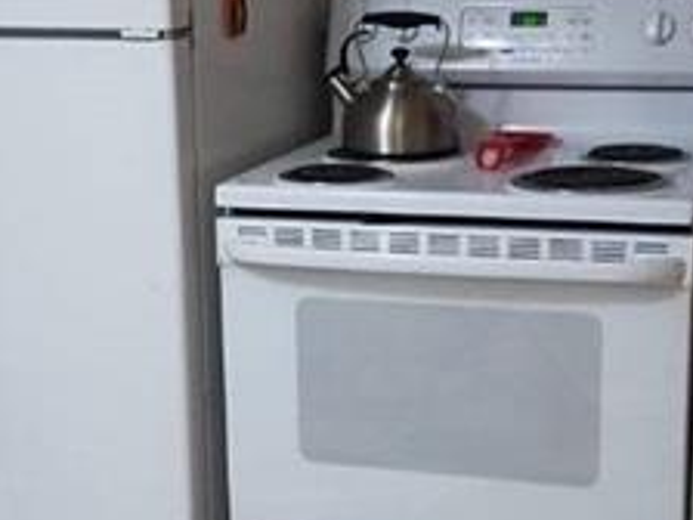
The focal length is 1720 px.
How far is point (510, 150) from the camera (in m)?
2.858
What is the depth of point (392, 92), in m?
2.850
